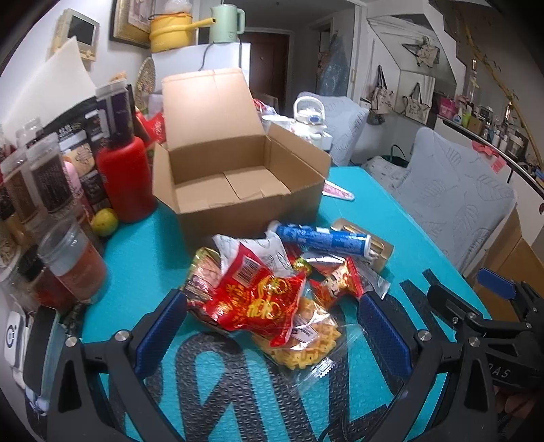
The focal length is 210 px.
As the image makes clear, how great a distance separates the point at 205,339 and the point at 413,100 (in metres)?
2.72

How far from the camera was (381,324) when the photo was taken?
0.08m

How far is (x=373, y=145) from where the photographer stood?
1.92 metres

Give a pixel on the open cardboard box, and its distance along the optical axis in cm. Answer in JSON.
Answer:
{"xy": [238, 180], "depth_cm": 45.2}

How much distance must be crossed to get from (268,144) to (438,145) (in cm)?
58.9

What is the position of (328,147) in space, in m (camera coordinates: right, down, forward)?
(0.209, -0.299, 0.699)

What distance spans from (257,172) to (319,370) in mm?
430

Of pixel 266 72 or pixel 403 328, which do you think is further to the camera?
pixel 266 72

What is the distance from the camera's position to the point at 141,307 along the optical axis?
223 mm

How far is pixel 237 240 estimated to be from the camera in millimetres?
244

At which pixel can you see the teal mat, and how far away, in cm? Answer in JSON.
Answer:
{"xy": [163, 258], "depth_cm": 28.8}

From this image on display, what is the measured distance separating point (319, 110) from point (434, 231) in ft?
1.70

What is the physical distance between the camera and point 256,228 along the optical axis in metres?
0.31

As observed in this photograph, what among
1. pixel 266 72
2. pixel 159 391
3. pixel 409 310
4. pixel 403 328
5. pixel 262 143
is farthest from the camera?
pixel 266 72

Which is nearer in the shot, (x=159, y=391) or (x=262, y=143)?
(x=159, y=391)

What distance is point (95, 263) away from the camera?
8.30 inches

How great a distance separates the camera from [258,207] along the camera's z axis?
0.918 feet

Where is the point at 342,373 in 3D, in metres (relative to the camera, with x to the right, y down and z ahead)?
(0.078, 0.156, 0.178)

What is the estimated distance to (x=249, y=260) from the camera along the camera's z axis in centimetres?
21.3
